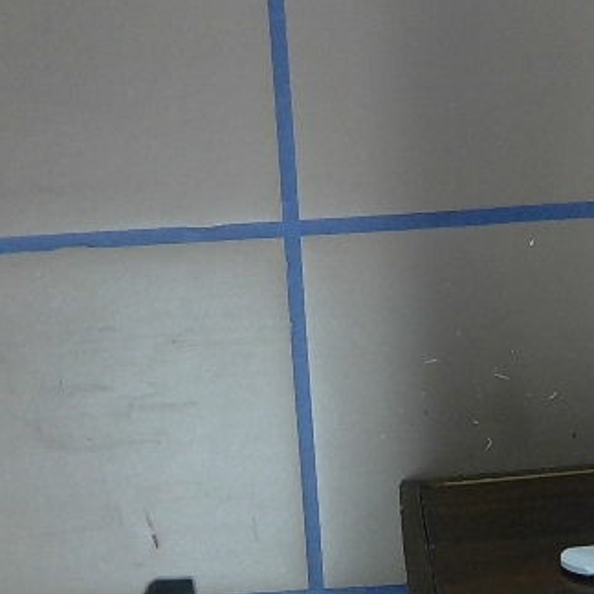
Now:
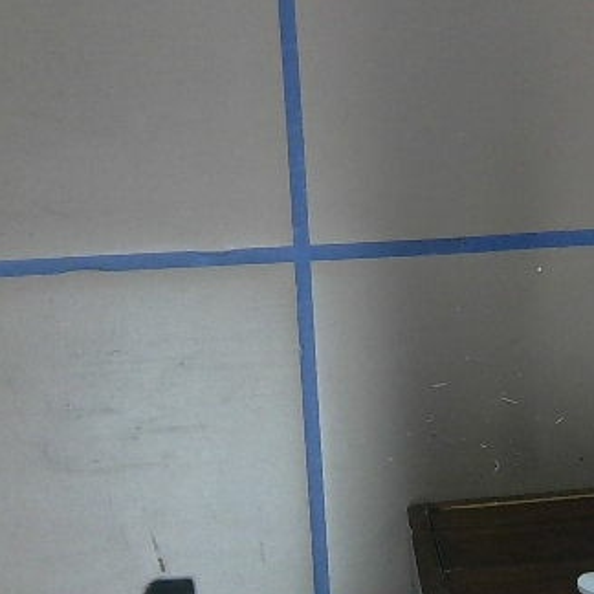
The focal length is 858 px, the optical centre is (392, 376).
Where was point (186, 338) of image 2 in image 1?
[176, 314]
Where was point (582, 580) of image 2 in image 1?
[565, 555]
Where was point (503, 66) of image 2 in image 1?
[493, 36]
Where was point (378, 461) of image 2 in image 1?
[370, 437]
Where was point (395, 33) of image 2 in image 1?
[383, 4]
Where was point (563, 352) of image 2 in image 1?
[556, 327]
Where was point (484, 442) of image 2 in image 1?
[477, 418]
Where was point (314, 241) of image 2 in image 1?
[303, 215]
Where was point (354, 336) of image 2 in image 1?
[345, 312]
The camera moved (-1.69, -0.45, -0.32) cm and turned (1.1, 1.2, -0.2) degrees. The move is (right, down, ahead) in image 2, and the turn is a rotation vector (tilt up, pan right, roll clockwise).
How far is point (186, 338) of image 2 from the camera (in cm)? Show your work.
Match in image 1: (176, 314)
Lens distortion: small
With the camera's turn undone = (176, 314) rotated by (-1.1, -1.2, 0.2) degrees = (157, 329)
Parallax in x = 157 − 186 = -29 px
Pixels from centre = 157 − 392 = -235 px
Depth = (focal length × move right − pixels from centre × move ahead) / parallax = (858 × (-1.69) − (-235) × (-0.32)) / (-29) = (-1450.02 − 75.2) / (-29) = -1525.22 / (-29) = 52.6 cm
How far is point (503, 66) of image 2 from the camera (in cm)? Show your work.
Match in image 1: (493, 36)
Lens distortion: small
With the camera's turn undone = (493, 36) rotated by (-1.1, -1.2, 0.2) degrees = (475, 56)
Parallax in x = 475 − 503 = -28 px
Pixels from centre = 475 − 392 = 83 px
Depth = (focal length × move right − pixels from centre × move ahead) / parallax = (858 × (-1.69) − 83 × (-0.32)) / (-28) = (-1450.02 − (-26.56)) / (-28) = -1423.46 / (-28) = 50.8 cm
